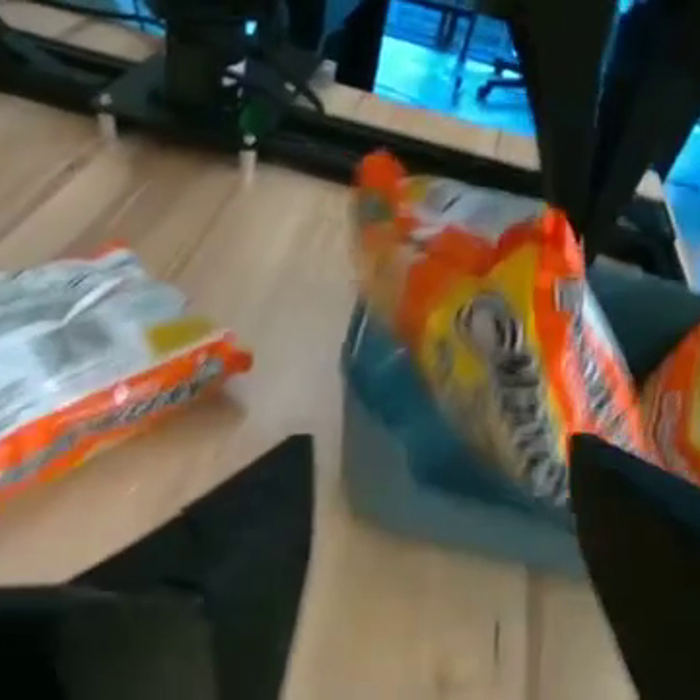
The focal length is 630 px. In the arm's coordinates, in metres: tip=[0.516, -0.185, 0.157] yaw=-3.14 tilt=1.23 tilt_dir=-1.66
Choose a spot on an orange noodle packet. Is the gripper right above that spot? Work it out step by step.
Orange noodle packet: pixel (467, 255)
Going straight down, the gripper lands: below the image
Gap right in the image ~ 0.012 m
Gap up in the image ~ 0.079 m
Image right, in the arm's axes = (cos(yaw), sin(yaw)) = (cos(-3.14), sin(-3.14)) = (-1.000, -0.002)
Image up, in the arm's axes = (-sin(yaw), cos(yaw)) = (0.002, -1.000)
Move = gap right * image right + gap up * image up = 0.012 * (-1.000, -0.002) + 0.079 * (0.002, -1.000) = (-0.012, -0.079) m
Target = tip + move = (0.516, -0.185) + (-0.012, -0.079) = (0.504, -0.264) m
Distance to move = sqrt((-0.012)**2 + (-0.079)**2) = 0.080 m
Lined up (within 0.02 m)? 0.080 >= 0.02, so no
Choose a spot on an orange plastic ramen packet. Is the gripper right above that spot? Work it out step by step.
Orange plastic ramen packet: pixel (49, 356)
Going straight down, the gripper lands: below the image
Gap right in the image ~ -0.124 m
Gap up in the image ~ 0.117 m
Image right, in the arm's axes = (cos(yaw), sin(yaw)) = (cos(-3.14), sin(-3.14)) = (-1.000, -0.002)
Image up, in the arm's axes = (-sin(yaw), cos(yaw)) = (0.002, -1.000)
Move = gap right * image right + gap up * image up = -0.124 * (-1.000, -0.002) + 0.117 * (0.002, -1.000) = (0.124, -0.117) m
Target = tip + move = (0.516, -0.185) + (0.124, -0.117) = (0.640, -0.302) m
Distance to move = sqrt(0.124**2 + (-0.117)**2) = 0.170 m
Lined up (within 0.02 m)? 0.170 >= 0.02, so no
